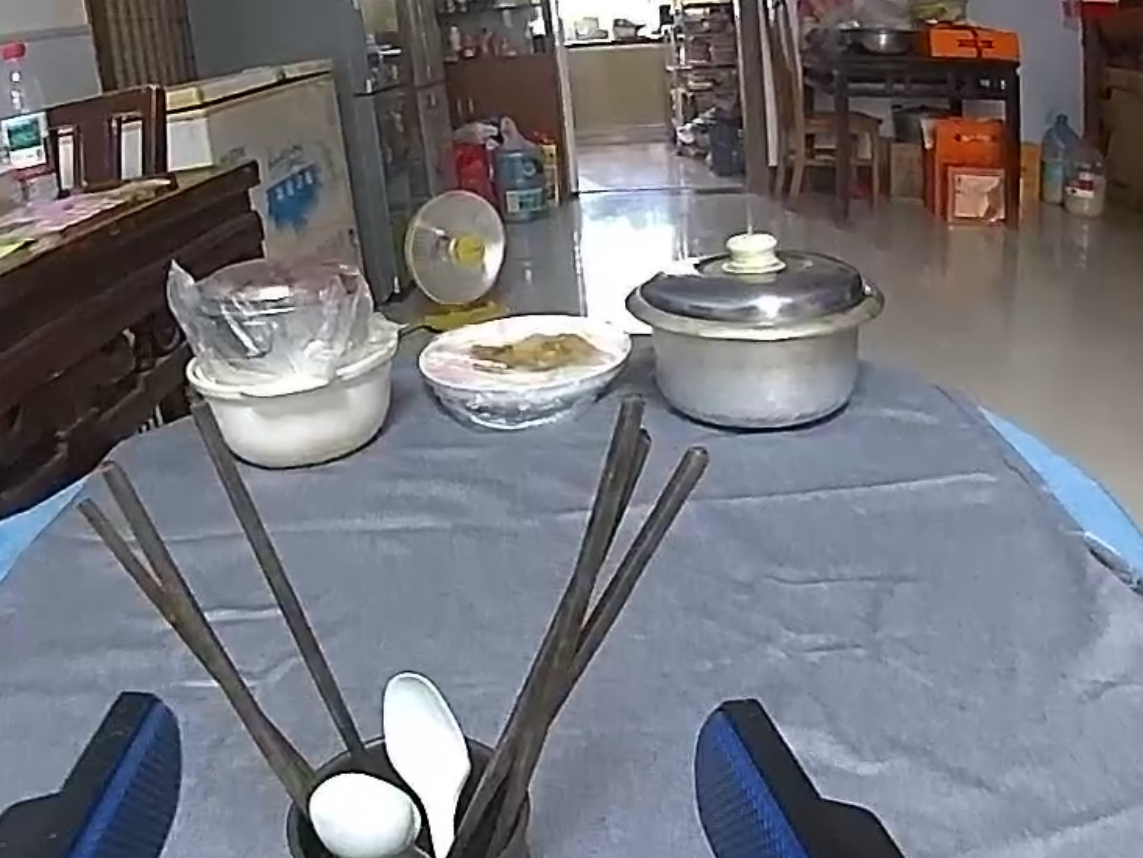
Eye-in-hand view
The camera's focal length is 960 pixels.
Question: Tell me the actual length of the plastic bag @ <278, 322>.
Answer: roughly 160 millimeters

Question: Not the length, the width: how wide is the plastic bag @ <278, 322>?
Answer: roughly 110 millimeters

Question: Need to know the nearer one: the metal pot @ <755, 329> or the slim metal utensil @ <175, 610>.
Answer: the slim metal utensil

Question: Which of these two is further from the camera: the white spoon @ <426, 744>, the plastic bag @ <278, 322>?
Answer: the plastic bag

